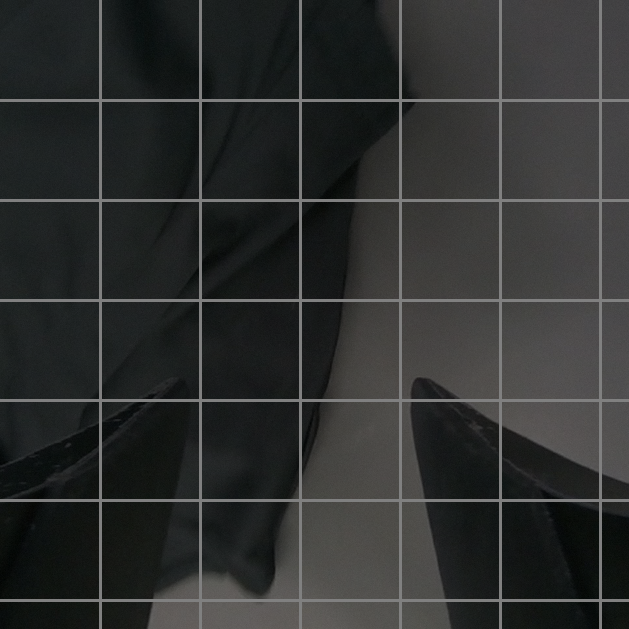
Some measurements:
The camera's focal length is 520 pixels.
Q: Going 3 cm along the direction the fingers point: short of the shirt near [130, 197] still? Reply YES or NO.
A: YES
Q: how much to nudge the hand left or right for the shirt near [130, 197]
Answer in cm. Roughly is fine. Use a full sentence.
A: In the left-right direction, the shirt near [130, 197] is displaced from the claw by 6 cm left.
